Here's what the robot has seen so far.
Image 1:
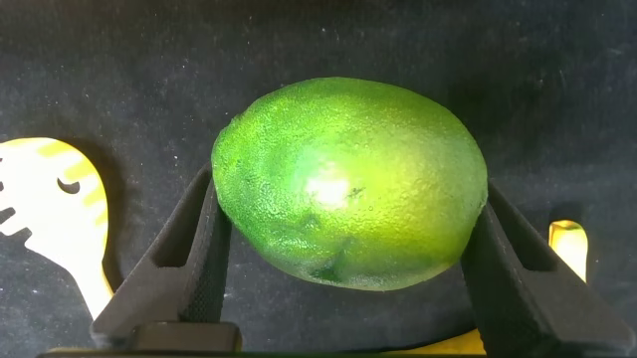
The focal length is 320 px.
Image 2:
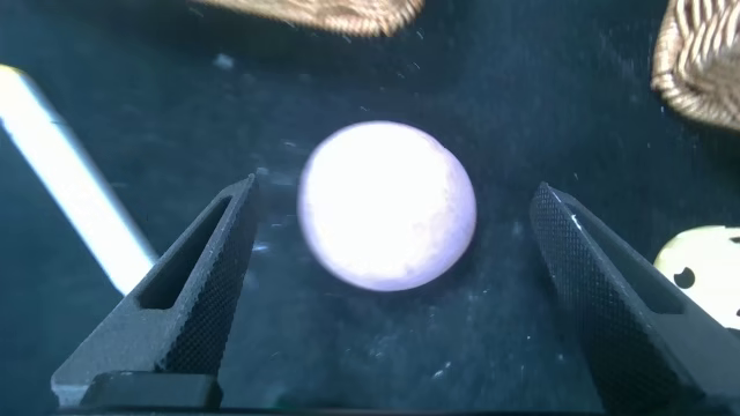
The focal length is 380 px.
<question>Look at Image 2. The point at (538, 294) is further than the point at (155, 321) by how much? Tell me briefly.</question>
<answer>By about 9.3cm.</answer>
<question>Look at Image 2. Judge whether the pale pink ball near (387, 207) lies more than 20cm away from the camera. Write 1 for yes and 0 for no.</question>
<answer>0</answer>
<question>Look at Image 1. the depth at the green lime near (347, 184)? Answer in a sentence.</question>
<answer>I'd estimate 7.7cm.</answer>
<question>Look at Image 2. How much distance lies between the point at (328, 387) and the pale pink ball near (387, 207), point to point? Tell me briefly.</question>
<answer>Close to 9.8cm.</answer>
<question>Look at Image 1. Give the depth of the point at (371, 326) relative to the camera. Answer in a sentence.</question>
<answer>The camera is 17.7cm from the point at (371, 326).</answer>
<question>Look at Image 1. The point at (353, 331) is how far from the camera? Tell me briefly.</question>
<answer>17.8cm from the camera.</answer>
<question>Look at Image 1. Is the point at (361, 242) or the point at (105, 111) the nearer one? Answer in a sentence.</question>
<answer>That's the point at (361, 242).</answer>
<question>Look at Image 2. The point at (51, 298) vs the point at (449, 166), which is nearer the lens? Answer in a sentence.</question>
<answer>The point at (449, 166) is closer.</answer>
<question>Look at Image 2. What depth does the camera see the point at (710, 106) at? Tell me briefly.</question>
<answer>15.5cm, roughly.</answer>
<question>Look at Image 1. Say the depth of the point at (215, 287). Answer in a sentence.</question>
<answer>I'd estimate 9.2cm.</answer>
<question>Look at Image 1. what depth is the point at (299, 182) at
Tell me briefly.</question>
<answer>Maybe 8.0cm.</answer>
